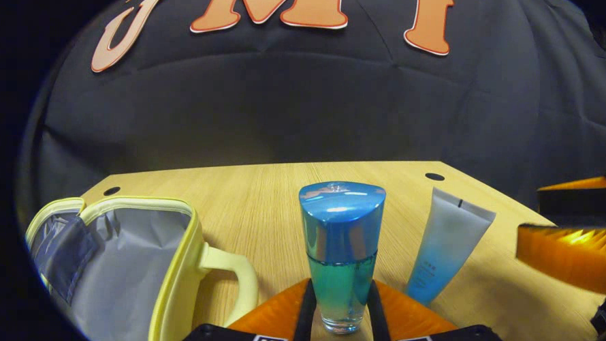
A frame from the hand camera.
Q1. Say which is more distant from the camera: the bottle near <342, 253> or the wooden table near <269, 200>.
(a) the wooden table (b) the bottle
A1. a

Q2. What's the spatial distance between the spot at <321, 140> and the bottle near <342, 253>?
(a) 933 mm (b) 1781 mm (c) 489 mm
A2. c

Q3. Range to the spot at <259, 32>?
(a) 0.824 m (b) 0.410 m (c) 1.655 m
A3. b

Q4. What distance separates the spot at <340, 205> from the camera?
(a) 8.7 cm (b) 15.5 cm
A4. a

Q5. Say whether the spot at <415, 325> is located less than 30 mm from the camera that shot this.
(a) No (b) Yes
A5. a

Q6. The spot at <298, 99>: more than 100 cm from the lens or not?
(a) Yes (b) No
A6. b

